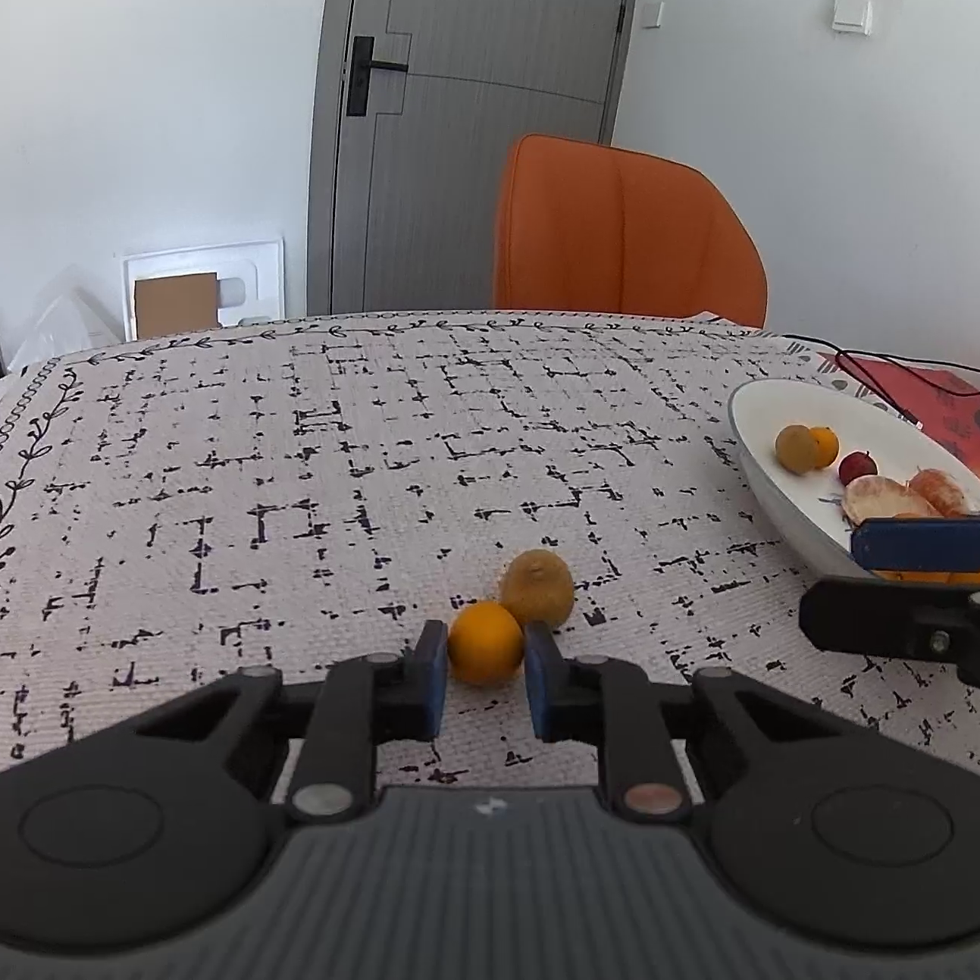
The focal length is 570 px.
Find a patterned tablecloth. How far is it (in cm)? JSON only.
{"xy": [268, 487], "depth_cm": 22.7}
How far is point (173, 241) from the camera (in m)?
1.241
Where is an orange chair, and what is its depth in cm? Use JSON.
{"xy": [617, 223], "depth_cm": 71.3}
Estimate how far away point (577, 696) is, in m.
0.100
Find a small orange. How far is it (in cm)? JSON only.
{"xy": [484, 641], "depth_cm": 14.8}
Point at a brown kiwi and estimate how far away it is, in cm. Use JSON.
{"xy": [538, 587], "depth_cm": 17.7}
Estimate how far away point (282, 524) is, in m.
0.209
